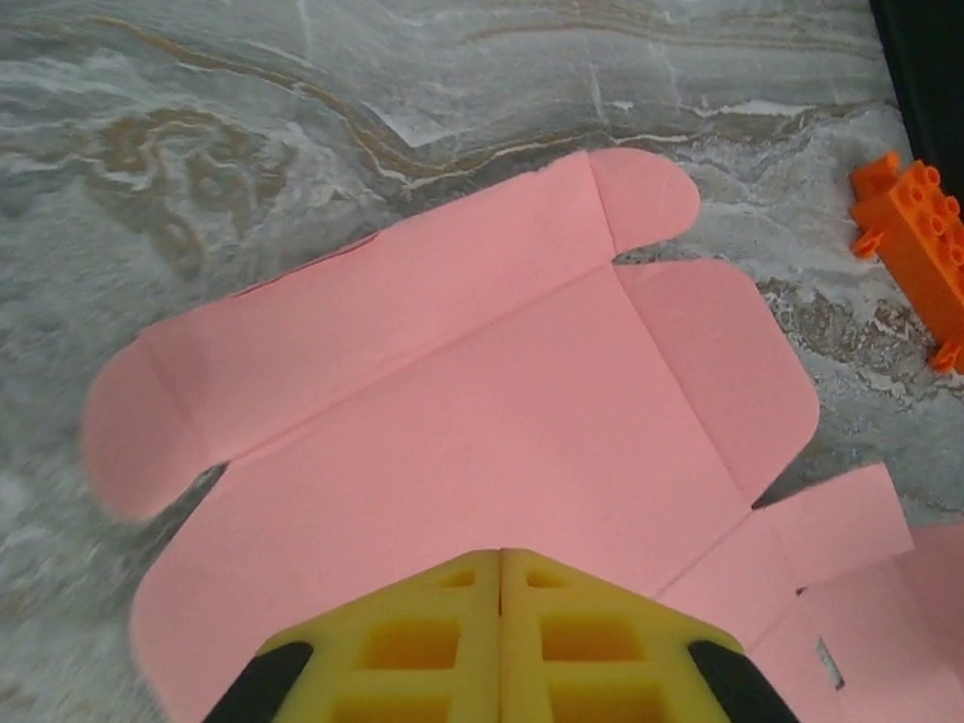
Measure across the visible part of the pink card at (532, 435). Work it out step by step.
Physical size ≈ 24.5 cm
Edges: (83, 436), (811, 435)
Apparent size = √((811 - 83)² + (436 - 435)²) = 728 px
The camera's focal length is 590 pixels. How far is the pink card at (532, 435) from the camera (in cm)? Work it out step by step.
Distance = focal length · physical size / apparent size = 590 · 24.5 / 728 = 19.9 cm
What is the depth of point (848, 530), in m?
0.212
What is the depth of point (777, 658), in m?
0.210
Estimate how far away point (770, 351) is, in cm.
23.1
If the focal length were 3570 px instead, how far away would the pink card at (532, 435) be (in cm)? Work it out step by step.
Distance = focal length · physical size / apparent size = 3570 · 24.5 / 728 = 120.1 cm
